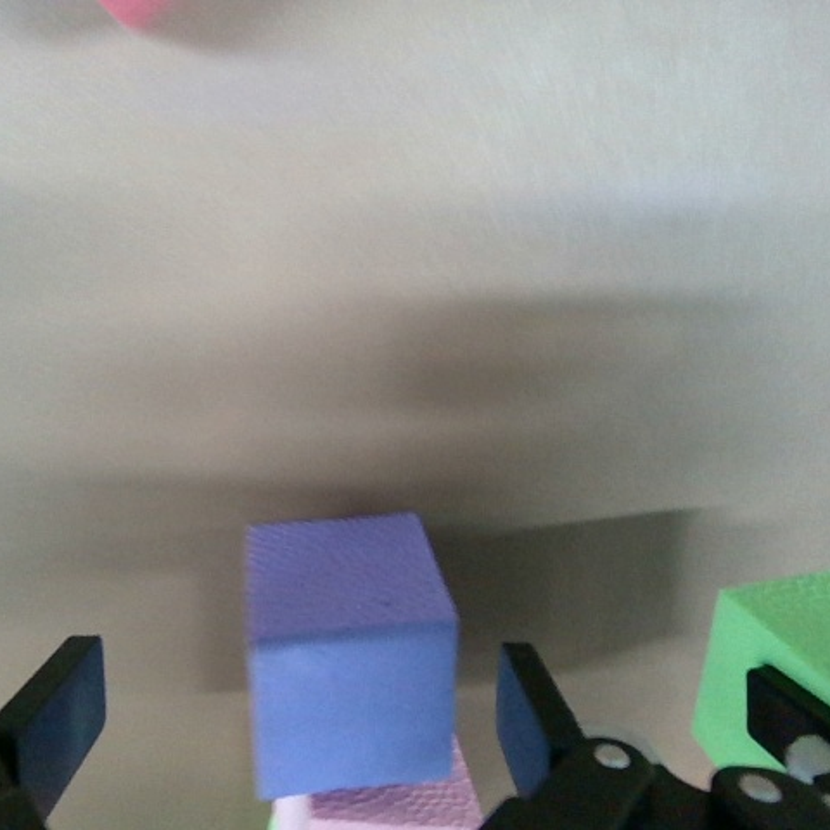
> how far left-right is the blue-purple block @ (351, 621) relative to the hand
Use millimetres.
right: 12
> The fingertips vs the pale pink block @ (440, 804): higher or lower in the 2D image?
higher
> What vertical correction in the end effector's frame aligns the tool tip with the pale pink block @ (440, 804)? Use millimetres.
down: 63
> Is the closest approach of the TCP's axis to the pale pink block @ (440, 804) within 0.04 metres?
no
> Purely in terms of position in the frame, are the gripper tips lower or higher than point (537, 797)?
higher
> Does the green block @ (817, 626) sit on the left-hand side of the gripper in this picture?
no
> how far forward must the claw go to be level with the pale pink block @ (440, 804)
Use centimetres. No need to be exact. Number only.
4
